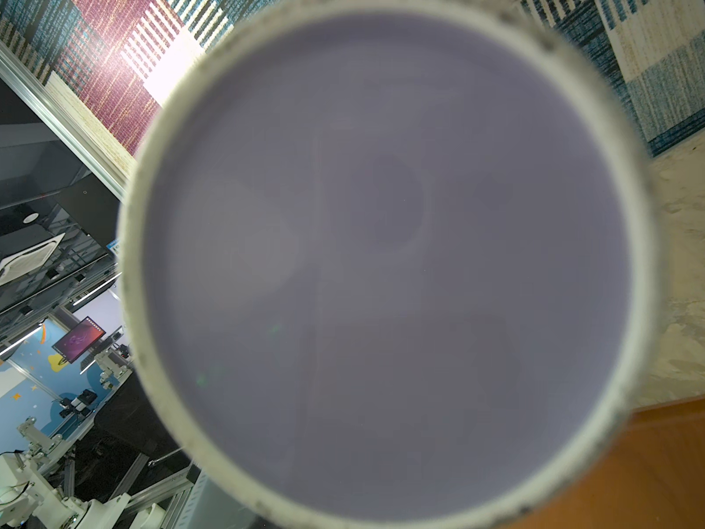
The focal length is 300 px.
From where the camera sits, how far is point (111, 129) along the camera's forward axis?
59.5 centimetres

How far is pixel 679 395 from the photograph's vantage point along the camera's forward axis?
0.907 ft

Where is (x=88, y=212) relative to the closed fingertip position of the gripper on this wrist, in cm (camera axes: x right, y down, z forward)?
(-66.5, -17.4, 61.2)

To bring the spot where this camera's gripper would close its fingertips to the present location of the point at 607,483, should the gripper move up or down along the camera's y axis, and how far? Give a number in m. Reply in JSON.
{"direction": "down", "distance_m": 0.118}

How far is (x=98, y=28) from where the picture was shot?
51.7 centimetres

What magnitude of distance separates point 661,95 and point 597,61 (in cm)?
12.5

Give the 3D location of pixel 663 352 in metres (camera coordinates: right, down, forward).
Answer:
(0.295, 0.079, 0.307)

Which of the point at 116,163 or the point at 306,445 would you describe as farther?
the point at 116,163

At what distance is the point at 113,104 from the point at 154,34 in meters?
0.165

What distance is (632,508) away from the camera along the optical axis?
242 millimetres

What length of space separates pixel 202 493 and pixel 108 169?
0.679 metres

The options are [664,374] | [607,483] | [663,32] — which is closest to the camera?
[607,483]

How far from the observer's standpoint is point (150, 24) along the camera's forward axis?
512 millimetres

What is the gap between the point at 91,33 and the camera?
20.52 inches

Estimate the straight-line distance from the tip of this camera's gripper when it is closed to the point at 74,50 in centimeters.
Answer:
81.9

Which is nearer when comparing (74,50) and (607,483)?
(607,483)

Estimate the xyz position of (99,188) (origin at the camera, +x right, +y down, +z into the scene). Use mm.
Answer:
(-640, -181, 702)

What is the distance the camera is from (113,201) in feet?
2.358

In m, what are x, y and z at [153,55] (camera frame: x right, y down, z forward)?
(-0.378, -0.372, 0.534)

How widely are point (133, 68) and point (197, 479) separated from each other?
82.9 cm

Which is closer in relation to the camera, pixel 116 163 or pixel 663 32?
pixel 663 32

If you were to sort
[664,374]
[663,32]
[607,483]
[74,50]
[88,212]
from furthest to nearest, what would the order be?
[88,212]
[74,50]
[663,32]
[664,374]
[607,483]

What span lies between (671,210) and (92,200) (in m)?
1.113

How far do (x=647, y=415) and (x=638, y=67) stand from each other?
0.531 metres

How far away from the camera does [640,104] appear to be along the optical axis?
1.762ft

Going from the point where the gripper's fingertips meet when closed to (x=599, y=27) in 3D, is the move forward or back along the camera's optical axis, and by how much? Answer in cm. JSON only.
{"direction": "forward", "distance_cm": 40.0}

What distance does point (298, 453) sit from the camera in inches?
1.94
